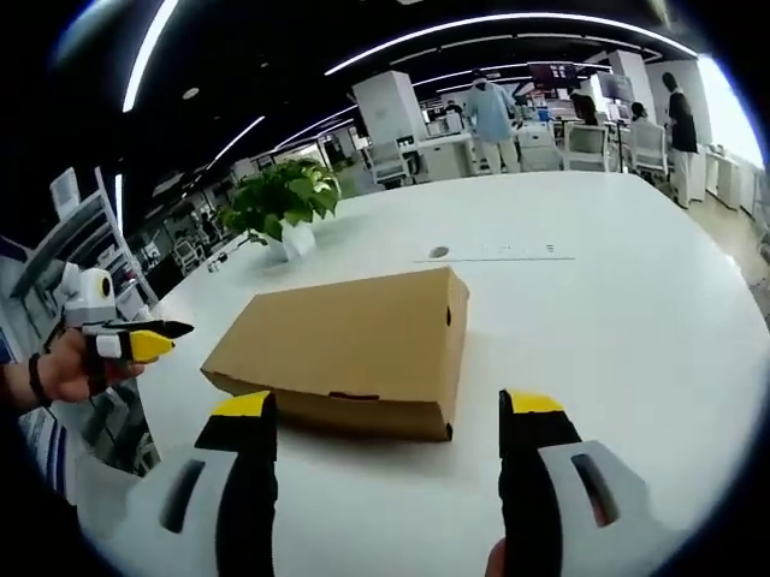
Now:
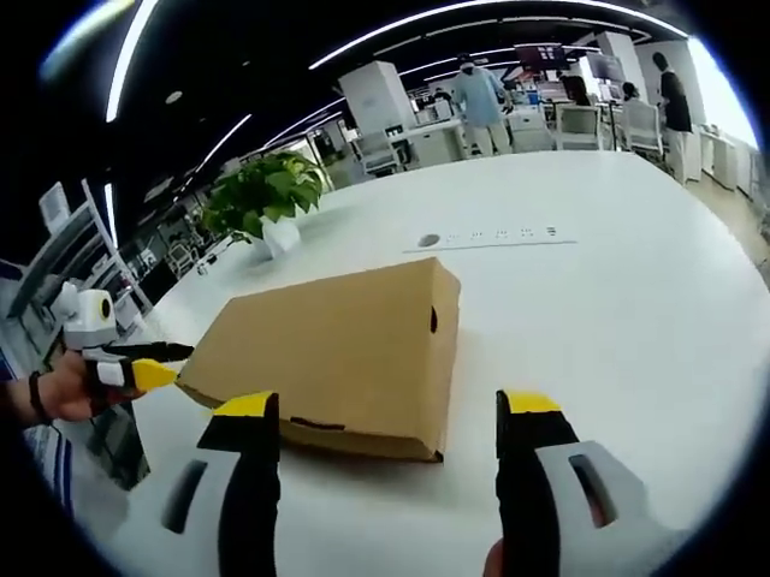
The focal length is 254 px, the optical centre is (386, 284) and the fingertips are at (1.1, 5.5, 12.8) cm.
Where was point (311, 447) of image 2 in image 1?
[332, 427]
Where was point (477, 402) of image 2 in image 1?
[480, 402]
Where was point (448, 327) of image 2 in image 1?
[461, 326]
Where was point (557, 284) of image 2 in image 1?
[555, 295]
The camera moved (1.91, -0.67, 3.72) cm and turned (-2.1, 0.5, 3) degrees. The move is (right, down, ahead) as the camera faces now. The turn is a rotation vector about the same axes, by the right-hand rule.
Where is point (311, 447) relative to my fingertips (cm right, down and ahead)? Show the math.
Match in image 1: (332, 427)
Lens distortion: too large to triangulate
Depth ≈ 20.4 cm
Right of the camera ≈ -7.4 cm
Down from the camera ≈ 16.1 cm
From the fingertips = (right, down, depth) - fingertips = (-7.4, 16.1, 20.4) - (1.1, 5.5, 12.8) = (-8.5, 10.6, 7.6) cm
Between the fingers? no
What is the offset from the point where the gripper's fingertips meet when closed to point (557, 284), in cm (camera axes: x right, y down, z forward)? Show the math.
Match in image 1: (555, 295)
Lens distortion: too large to triangulate
Depth ≈ 25.3 cm
Right of the camera ≈ 20.4 cm
Down from the camera ≈ 0.0 cm
From the fingertips = (right, down, depth) - fingertips = (20.4, 0.0, 25.3) - (1.1, 5.5, 12.8) = (19.3, -5.5, 12.5) cm
Between the fingers? no
